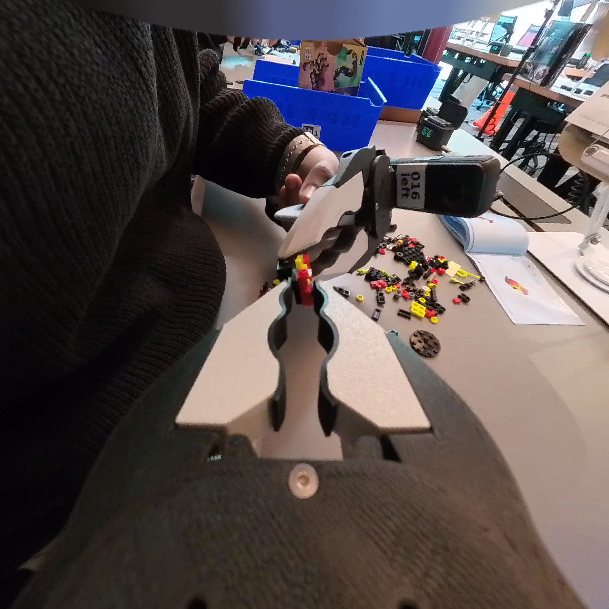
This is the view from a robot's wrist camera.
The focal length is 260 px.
Please report the distance between the lens and the spot at x=474, y=139. Give it in inches. Use a full sentence.

Measured from the camera, the spot at x=474, y=139 is 30.1 inches away.

I'd like to know the distance between the spot at x=493, y=58 and the spot at x=484, y=217. Give it in inches. Use a full sentence.

The spot at x=484, y=217 lies at a distance from the spot at x=493, y=58 of about 92.0 inches.

Depth estimate for the spot at x=230, y=252, please. Give it in inches. Use a full sentence.

The spot at x=230, y=252 sits 13.0 inches from the camera.

From the camera's point of view, is the spot at x=585, y=452 or the spot at x=484, y=217 farther away? Use a full sentence.

Between the spot at x=484, y=217 and the spot at x=585, y=452, the more distant from the lens is the spot at x=484, y=217.

I want to know how far the spot at x=435, y=337 is from the camera. Give it in inches. Use a full sentence.

The spot at x=435, y=337 lies at roughly 11.1 inches from the camera.

Which of the spot at x=493, y=58 and the spot at x=8, y=506 is at the greater distance from the camera? Use a full sentence.

Of the spot at x=493, y=58 and the spot at x=8, y=506, the more distant from the viewpoint is the spot at x=493, y=58.

